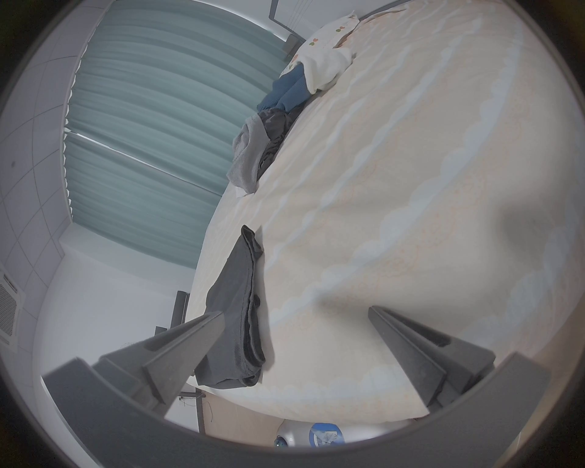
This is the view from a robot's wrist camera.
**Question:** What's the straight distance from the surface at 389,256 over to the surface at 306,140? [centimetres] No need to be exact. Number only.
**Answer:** 25

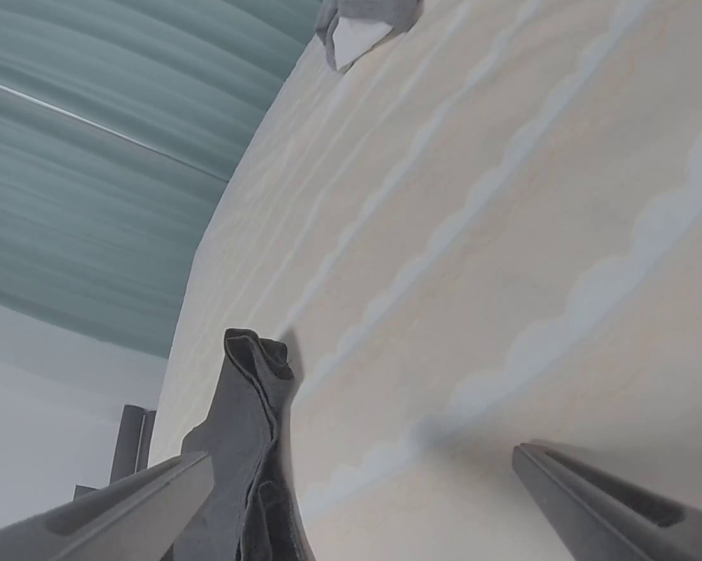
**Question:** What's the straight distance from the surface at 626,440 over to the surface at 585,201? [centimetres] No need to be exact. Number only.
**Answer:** 8

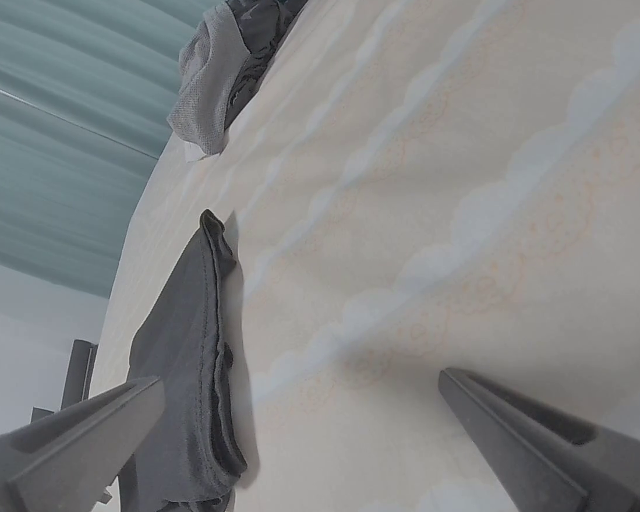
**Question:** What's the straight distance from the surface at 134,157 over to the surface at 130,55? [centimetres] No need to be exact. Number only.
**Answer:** 63

